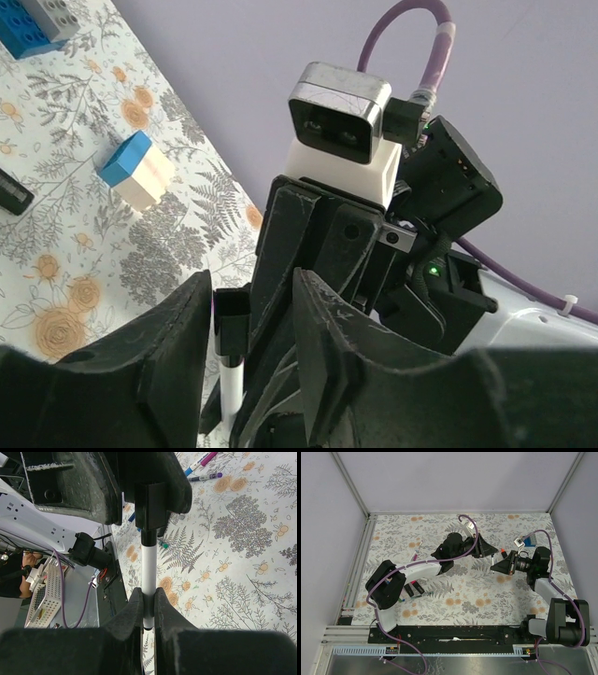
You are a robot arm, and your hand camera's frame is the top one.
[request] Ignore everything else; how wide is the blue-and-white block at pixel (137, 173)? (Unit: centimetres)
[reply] 6 centimetres
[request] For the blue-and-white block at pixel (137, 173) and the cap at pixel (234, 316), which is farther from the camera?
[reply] the blue-and-white block
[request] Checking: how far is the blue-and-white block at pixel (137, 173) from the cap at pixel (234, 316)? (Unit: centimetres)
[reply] 32 centimetres
